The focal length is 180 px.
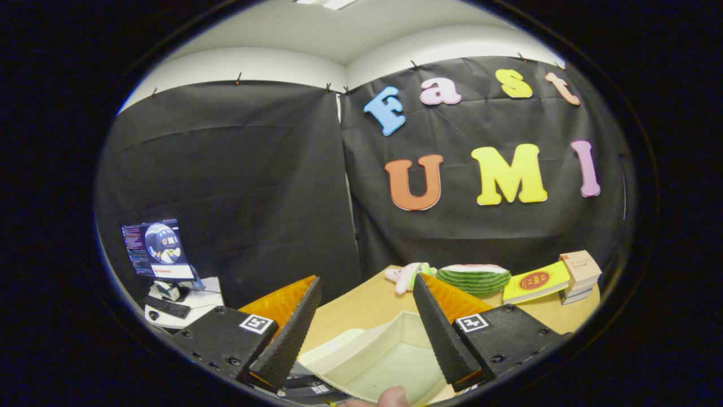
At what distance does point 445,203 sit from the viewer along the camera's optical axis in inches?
31.28

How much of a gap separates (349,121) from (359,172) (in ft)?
1.321

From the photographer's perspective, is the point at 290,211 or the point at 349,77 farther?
the point at 349,77

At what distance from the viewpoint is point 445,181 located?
786 millimetres

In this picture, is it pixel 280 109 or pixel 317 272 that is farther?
pixel 317 272

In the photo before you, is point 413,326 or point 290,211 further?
point 290,211

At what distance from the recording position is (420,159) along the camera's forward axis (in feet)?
2.788

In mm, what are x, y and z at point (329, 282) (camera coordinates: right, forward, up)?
(-234, 1027, -552)

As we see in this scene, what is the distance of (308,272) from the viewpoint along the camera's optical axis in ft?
3.148

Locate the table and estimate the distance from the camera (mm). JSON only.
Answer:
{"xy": [361, 305], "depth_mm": 612}

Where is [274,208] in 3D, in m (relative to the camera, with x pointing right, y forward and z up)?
(-0.483, 0.869, -0.022)

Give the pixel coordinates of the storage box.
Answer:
[384, 356]

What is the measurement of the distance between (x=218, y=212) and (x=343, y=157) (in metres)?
0.816

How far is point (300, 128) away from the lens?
0.901 metres

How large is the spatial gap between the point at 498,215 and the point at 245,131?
129.5 cm

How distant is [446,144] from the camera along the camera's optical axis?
762 millimetres

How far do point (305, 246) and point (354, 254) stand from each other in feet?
1.062

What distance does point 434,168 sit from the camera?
0.813 m

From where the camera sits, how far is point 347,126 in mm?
1049
